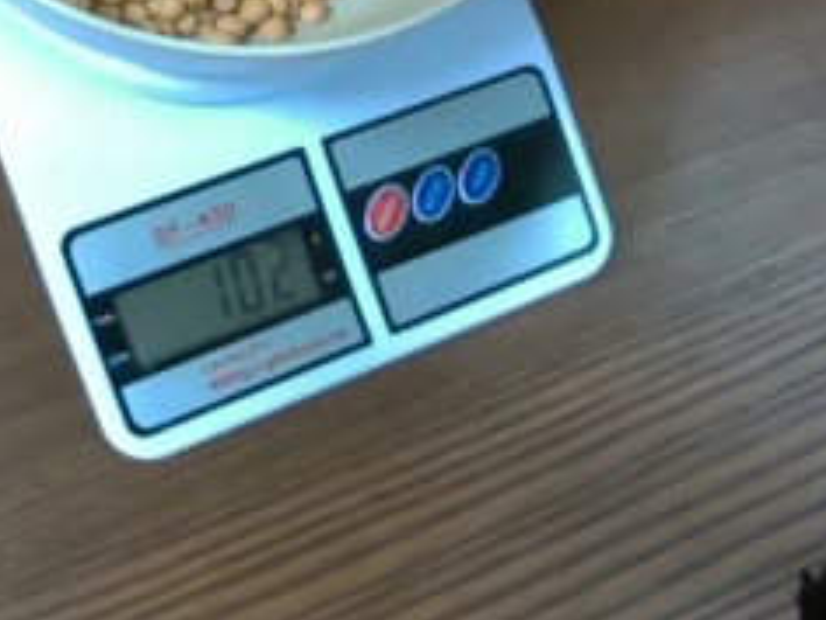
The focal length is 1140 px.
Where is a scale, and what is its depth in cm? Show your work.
Pixel: (295, 232)
Opposite edges: (19, 203), (531, 13)
Size in pixels = √((531 - 19)² + (203 - 13)²) = 546 px
Physical size ≈ 14.9 cm
Distance = focal length · physical size / size in pixels = 1140 · 14.9 / 546 = 31.1 cm
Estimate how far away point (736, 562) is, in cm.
33.0
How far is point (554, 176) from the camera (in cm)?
31.9
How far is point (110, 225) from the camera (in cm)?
28.7
